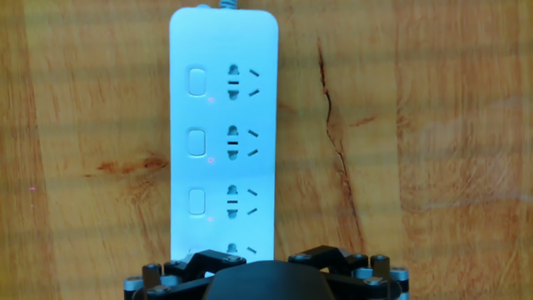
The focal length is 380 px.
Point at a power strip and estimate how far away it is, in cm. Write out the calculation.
Location: (222, 38)
Edges: (171, 133), (275, 135)
Apparent size = √((275 - 171)² + (135 - 133)²) = 104 px
Real size ≈ 7.3 cm
Distance from the camera = focal length · real size / apparent size = 380 · 7.3 / 104 = 26.7 cm
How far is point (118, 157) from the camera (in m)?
0.289
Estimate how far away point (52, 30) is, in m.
0.277
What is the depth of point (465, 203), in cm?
31.2
